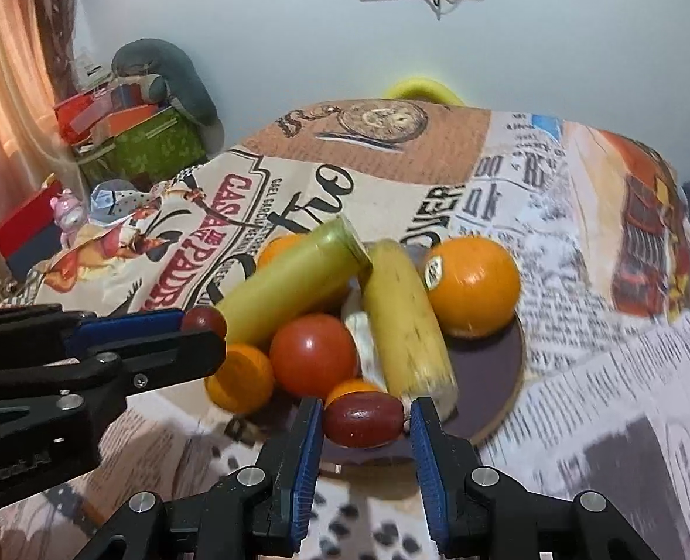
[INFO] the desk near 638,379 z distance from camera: 17.4 cm
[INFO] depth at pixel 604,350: 19.5 cm
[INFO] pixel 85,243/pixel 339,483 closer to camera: pixel 339,483
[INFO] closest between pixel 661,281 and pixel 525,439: pixel 525,439
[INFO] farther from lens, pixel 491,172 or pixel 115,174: pixel 115,174
